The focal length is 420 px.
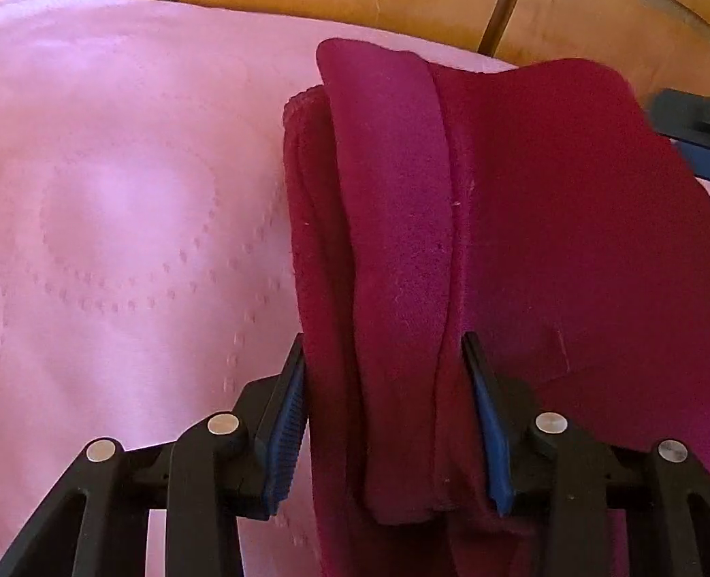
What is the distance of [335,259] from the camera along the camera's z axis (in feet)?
0.434

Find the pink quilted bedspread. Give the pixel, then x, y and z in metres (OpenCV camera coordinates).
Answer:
(69, 231), at (-0.139, -0.023, 0.168)

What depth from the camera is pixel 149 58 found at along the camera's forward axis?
0.852 feet

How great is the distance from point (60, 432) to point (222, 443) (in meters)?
0.096

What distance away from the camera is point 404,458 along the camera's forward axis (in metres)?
0.109

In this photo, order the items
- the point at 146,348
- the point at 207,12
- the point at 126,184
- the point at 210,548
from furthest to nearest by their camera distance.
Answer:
the point at 207,12, the point at 126,184, the point at 146,348, the point at 210,548

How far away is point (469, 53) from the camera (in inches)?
15.58

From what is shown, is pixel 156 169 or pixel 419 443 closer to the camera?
pixel 419 443

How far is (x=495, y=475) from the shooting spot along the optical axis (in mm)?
78

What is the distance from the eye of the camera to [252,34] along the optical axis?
0.309 metres

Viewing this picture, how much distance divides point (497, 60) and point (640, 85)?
0.749 ft

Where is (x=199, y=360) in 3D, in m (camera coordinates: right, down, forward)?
(-0.059, 0.028, 0.151)

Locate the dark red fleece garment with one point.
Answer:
[525,265]

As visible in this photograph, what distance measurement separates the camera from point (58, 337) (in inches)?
5.54

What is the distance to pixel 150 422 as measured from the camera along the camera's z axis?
13.4 centimetres

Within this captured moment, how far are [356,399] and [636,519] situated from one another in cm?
7.9

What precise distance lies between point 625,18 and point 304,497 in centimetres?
56.3

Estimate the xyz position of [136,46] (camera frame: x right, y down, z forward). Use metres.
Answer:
(-0.186, -0.191, 0.269)

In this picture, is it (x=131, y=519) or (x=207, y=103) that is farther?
(x=207, y=103)
